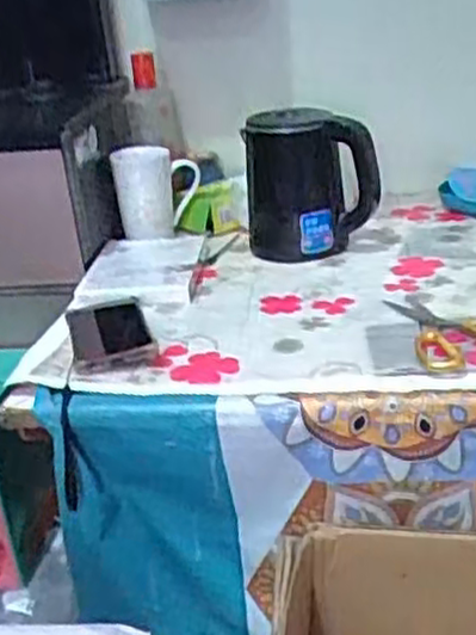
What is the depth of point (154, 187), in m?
1.14
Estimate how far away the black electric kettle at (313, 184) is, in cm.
108.0
